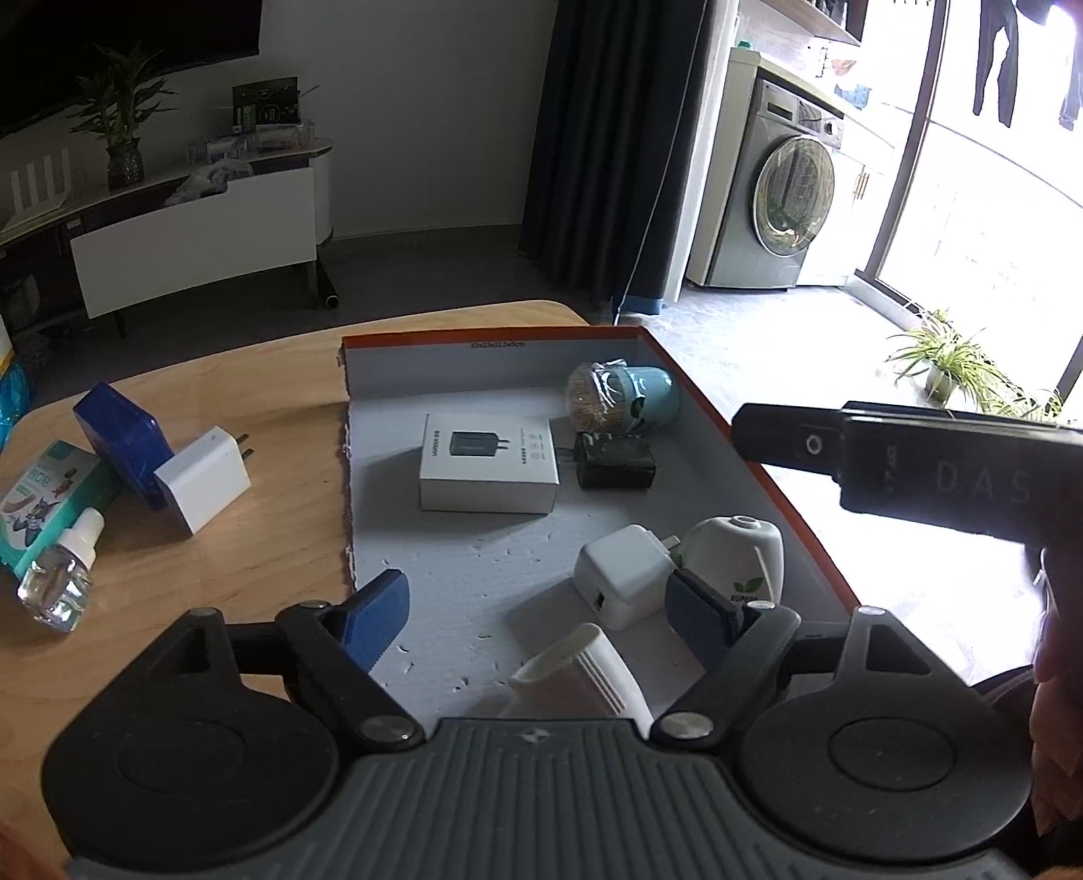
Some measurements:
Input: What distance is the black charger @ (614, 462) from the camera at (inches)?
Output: 11.8in.
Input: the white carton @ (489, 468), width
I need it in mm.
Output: 76mm.
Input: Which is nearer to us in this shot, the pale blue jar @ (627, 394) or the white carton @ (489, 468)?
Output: The white carton.
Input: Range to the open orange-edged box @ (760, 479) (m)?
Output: 0.274m.
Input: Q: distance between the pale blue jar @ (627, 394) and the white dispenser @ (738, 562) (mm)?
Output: 146mm.
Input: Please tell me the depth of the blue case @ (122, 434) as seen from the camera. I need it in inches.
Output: 8.5in.
